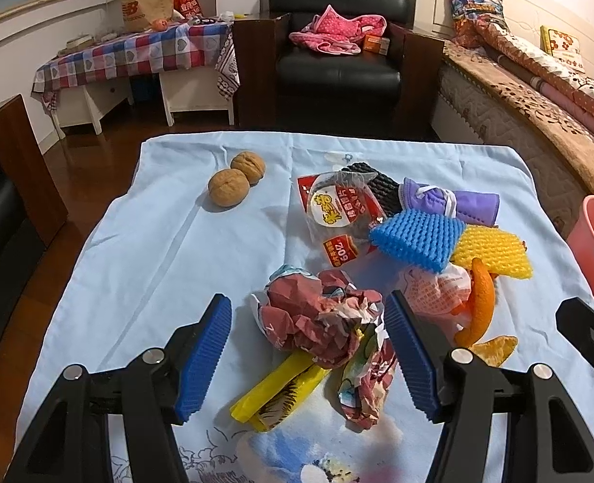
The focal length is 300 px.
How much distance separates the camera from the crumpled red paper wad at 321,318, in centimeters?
14.1
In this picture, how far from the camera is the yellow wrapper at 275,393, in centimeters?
14.3
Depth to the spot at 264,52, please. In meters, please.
1.045
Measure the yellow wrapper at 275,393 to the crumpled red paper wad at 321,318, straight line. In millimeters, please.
49
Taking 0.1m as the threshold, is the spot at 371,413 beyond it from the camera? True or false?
true
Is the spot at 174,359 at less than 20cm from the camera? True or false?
true
